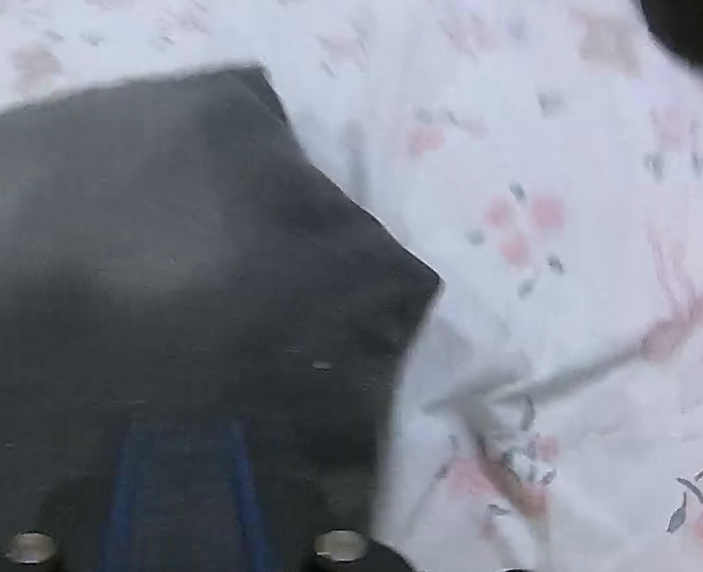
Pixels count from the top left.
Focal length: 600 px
Tell me which of the spot at pixel <366, 87> and the spot at pixel <270, 234> is more distant from the lens. Tell me briefly.
=> I think the spot at pixel <366, 87>.
Can you see whether the spot at pixel <425, 233> or the spot at pixel <189, 439> is farther from the camera? Tell me briefly.
=> The spot at pixel <425, 233>, by depth.
How far off is the spot at pixel <425, 233> from the spot at pixel <366, 87>? A rough figure will do. Tell me briefly.
=> About 11 cm apart.
